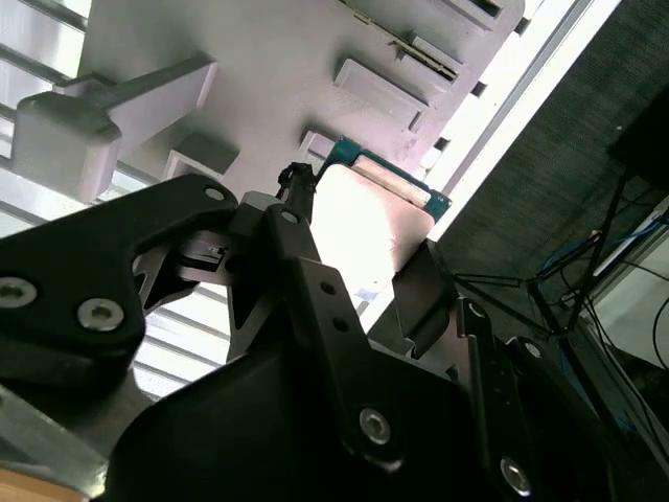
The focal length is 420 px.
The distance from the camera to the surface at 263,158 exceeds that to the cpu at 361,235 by 13.1 centimetres.
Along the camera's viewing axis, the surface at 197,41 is 24.4 centimetres out.
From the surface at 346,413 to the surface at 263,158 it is 23.8 centimetres.
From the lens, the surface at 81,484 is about 5.9 centimetres away.
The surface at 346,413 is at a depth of 6.4 centimetres.
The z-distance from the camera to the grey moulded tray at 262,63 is 24.8 centimetres.
